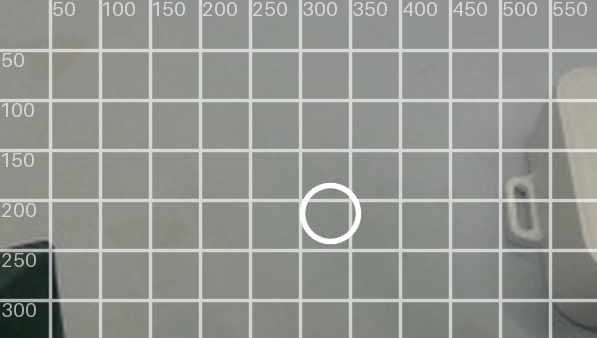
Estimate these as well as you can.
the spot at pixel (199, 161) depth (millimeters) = 196
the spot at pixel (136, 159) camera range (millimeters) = 196
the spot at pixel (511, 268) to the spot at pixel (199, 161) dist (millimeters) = 98
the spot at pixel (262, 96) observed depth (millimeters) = 213
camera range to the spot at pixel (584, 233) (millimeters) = 148
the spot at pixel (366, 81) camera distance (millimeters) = 217
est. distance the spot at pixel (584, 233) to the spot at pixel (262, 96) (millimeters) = 111
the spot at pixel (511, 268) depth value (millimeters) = 174
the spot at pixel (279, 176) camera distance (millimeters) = 193
